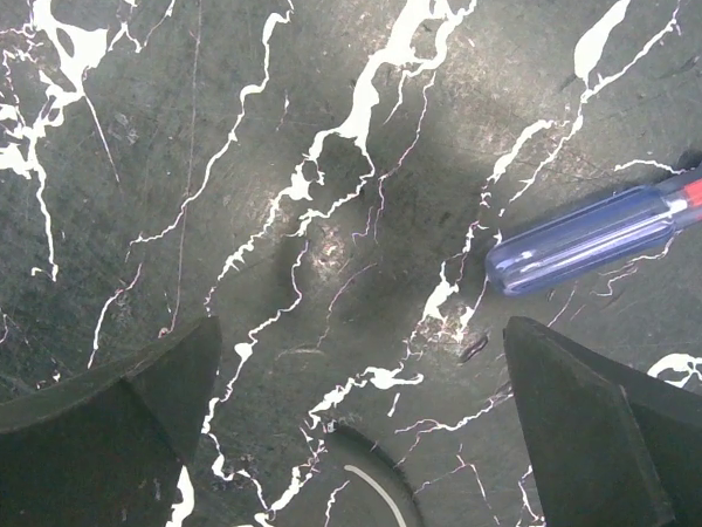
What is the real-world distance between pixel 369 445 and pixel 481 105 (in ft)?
0.458

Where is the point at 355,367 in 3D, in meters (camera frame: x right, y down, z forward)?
(0.002, 0.041, 0.201)

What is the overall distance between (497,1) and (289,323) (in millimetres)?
134

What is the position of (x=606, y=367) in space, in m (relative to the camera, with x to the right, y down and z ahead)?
(0.049, 0.020, 0.095)

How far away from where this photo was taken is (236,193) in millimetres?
186

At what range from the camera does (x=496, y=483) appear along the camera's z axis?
0.686 feet

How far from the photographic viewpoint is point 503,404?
198 mm

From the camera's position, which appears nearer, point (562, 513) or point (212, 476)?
point (562, 513)

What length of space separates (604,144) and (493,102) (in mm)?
40

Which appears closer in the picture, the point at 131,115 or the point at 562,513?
the point at 562,513

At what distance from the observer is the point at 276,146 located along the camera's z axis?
0.179 meters

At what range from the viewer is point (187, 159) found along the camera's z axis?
18.4 centimetres

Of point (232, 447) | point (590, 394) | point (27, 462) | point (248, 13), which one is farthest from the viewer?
point (232, 447)

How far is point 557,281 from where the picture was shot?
168 millimetres

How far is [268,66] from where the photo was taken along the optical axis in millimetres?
172

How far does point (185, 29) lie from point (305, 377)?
13.4 centimetres

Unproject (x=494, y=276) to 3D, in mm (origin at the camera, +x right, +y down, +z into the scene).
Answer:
(49, 5, 172)

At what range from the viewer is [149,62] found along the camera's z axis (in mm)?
176

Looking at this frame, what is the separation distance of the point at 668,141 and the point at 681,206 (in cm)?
2.5

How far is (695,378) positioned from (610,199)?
0.081 meters

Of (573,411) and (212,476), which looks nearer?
(573,411)

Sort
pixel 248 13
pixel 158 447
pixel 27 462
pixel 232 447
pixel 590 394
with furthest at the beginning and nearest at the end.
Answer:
pixel 232 447 > pixel 248 13 > pixel 158 447 > pixel 590 394 > pixel 27 462

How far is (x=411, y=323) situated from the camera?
0.633 ft
